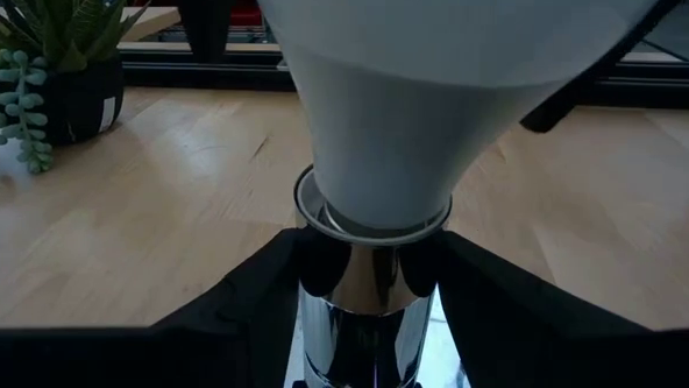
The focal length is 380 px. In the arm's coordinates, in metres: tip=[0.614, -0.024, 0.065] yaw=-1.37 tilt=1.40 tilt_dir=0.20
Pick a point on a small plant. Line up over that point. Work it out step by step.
Small plant: at (27, 73)
Going straight down, the gripper lands at: (359, 367)
Gap right in the picture ≈ -0.206 m
Gap up in the picture ≈ 0.153 m
Picture right, in the arm's axes = (cos(yaw), sin(yaw)) = (cos(-1.37), sin(-1.37)) = (0.199, -0.980)
Picture up, in the arm's axes = (-sin(yaw), cos(yaw)) = (0.980, 0.199)
Move = gap right · picture right + gap up · picture up = -0.206 · (0.199, -0.980) + 0.153 · (0.980, 0.199) = (0.109, 0.232) m
Target = tip + move = (0.614, -0.024) + (0.109, 0.232) = (0.723, 0.208) m
Length of the move = √(0.109² + 0.232²) = 0.256 m
Lined up before the move (within 0.02 m)? 0.256 ≥ 0.02, so no
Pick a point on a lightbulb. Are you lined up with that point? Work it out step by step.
Lightbulb: at (382, 120)
Going straight down, the gripper lands at: (359, 367)
Gap right in the picture ≈ -0.003 m
Gap up in the picture ≈ -0.029 m (measured parallel to the ground, though from here the point appears above the landing spot)
Picture right, in the arm's axes = (cos(yaw), sin(yaw)) = (cos(-1.37), sin(-1.37)) = (0.199, -0.980)
Picture up, in the arm's axes = (-sin(yaw), cos(yaw)) = (0.980, 0.199)
Move = gap right · picture right + gap up · picture up = -0.003 · (0.199, -0.980) + (-0.029) · (0.980, 0.199) = (-0.029, -0.003) m
Target = tip + move = (0.614, -0.024) + (-0.029, -0.003) = (0.585, -0.027) m
Length of the move = √((-0.029)² + (-0.003)²) = 0.029 m
Lined up (within 0.02 m)? 0.029 ≥ 0.02, so no
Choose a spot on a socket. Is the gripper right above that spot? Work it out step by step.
Socket: at (362, 307)
Going straight down, the gripper lands at: (359, 367)
Gap right in the picture ≈ -0.004 m
Gap up in the picture ≈ -0.024 m (measured parallel to the ground, though from here the point appears above the landing spot)
Picture right, in the arm's axes = (cos(yaw), sin(yaw)) = (cos(-1.37), sin(-1.37)) = (0.199, -0.980)
Picture up, in the arm's axes = (-sin(yaw), cos(yaw)) = (0.980, 0.199)
Move = gap right · picture right + gap up · picture up = -0.004 · (0.199, -0.980) + (-0.024) · (0.980, 0.199) = (-0.024, -0.001) m
Target = tip + move = (0.614, -0.024) + (-0.024, -0.001) = (0.590, -0.025) m
Length of the move = √((-0.024)² + (-0.001)²) = 0.024 m
Lined up (within 0.02 m)? 0.024 ≥ 0.02, so no
